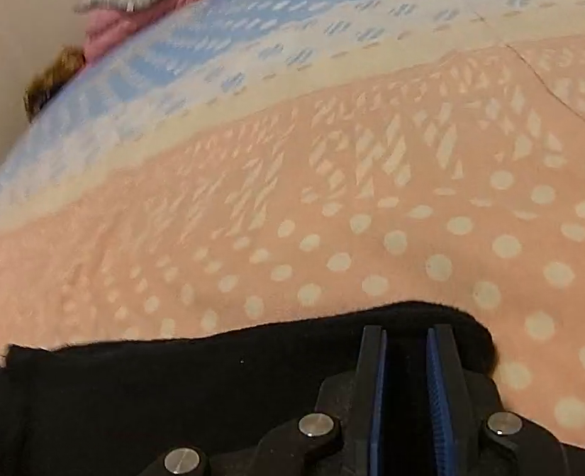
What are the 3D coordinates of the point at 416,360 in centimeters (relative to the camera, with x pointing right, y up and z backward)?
(3.2, -3.2, -10.9)

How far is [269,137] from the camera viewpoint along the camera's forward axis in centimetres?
27.3

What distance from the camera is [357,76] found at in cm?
29.1

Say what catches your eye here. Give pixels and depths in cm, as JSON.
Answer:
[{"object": "pants", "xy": [182, 404], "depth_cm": 13.4}]

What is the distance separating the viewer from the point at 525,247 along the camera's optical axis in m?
0.123

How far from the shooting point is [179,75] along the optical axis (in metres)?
0.539

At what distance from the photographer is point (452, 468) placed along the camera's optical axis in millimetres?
65

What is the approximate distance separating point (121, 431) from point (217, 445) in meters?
0.043

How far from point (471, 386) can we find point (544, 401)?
0.078 ft

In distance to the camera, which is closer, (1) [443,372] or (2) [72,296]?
(1) [443,372]

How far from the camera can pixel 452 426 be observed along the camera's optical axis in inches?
2.86

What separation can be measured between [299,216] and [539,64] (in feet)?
0.527

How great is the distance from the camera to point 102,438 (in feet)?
0.454

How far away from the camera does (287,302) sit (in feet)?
0.518

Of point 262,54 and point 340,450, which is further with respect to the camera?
point 262,54

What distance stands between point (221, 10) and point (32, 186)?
1.646 feet

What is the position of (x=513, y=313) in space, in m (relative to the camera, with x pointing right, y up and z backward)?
(0.061, -0.022, -0.110)

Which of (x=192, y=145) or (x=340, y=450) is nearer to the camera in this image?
(x=340, y=450)
